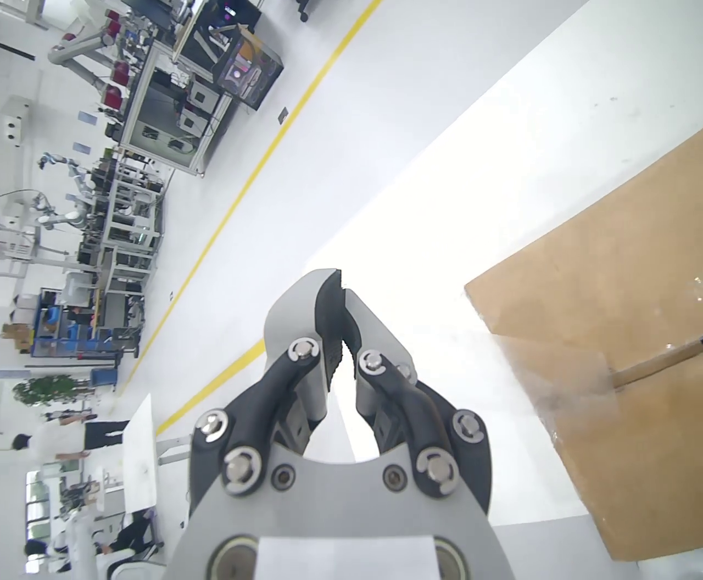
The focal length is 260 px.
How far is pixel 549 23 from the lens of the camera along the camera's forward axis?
2.881 feet

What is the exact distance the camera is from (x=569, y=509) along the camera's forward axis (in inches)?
11.42

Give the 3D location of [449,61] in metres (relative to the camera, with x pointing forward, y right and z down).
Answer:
(1.163, 0.504, -1.085)

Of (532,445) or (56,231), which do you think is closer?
(532,445)

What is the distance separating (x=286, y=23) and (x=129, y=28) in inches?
58.79

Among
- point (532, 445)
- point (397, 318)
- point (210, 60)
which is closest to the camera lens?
point (532, 445)

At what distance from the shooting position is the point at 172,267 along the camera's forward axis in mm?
3492

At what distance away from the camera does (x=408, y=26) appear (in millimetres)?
1349

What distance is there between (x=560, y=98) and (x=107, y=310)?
5682mm

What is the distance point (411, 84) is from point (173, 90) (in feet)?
9.43

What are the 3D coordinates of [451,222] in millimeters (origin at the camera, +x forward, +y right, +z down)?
(443, 187, -120)

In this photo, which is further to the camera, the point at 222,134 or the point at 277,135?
the point at 222,134

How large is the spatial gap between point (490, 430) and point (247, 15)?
4.39 meters

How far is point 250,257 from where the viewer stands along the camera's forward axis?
215.3 cm

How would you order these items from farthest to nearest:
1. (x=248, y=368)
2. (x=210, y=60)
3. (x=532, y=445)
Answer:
(x=210, y=60), (x=248, y=368), (x=532, y=445)

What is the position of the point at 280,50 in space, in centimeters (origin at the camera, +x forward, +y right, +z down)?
(229.2, -56.2, -222.4)

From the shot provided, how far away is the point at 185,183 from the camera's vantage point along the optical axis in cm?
361.1

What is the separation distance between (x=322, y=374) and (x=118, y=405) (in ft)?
22.01

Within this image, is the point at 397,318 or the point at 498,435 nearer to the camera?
the point at 498,435

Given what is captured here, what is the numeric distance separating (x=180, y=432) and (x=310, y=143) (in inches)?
118.72

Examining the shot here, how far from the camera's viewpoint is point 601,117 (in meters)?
0.32

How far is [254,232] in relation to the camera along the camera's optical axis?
2.15 metres

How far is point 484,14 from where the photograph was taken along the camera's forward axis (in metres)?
1.06
